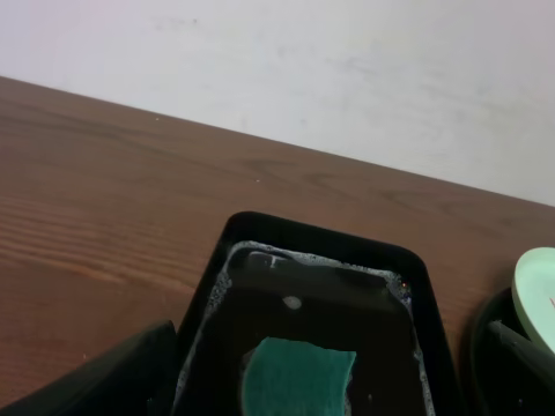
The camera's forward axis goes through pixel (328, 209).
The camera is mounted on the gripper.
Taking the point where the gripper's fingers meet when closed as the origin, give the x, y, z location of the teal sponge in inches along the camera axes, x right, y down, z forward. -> (-0.8, 3.1, 6.3)
